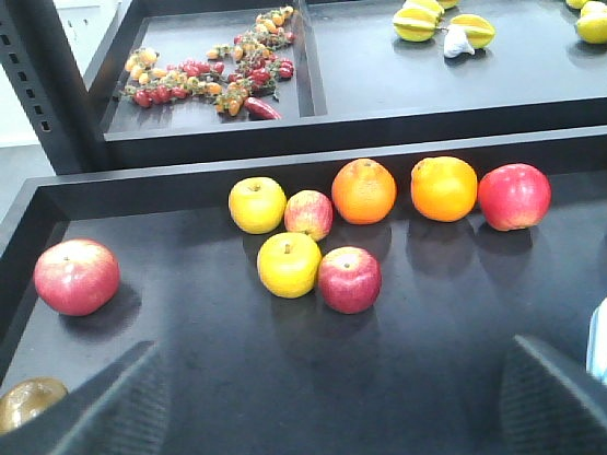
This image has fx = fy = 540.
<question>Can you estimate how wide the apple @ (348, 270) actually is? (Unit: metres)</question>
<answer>0.073 m</answer>
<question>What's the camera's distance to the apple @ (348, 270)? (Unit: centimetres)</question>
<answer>62.9 cm</answer>
